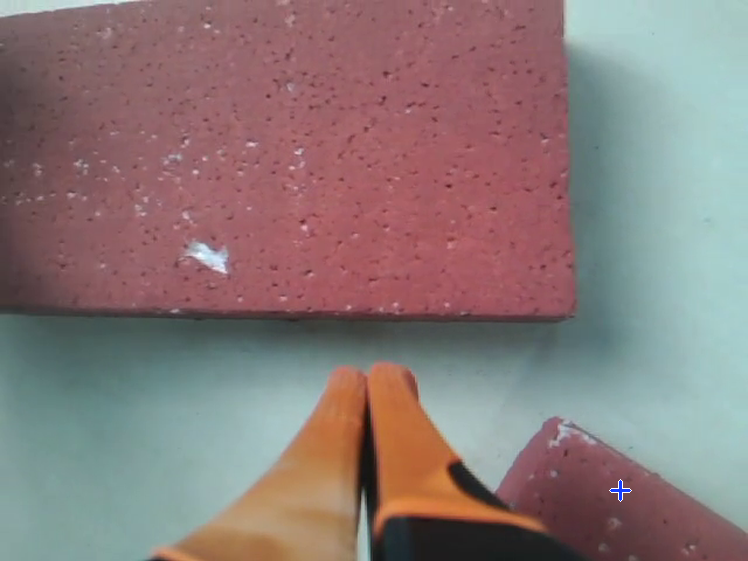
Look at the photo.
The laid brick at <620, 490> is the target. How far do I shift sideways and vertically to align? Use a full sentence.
Pointing the fingers straight at the laid brick at <620, 490> calls for a shift of 2.7 inches to the right and 1.8 inches down.
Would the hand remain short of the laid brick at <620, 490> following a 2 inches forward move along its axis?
no
